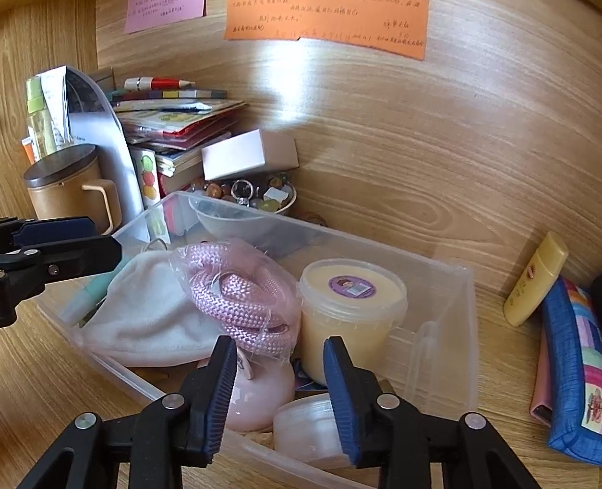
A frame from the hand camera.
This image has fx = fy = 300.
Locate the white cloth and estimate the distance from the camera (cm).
(153, 314), 13.9 centimetres
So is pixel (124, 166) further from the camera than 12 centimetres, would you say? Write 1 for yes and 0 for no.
1
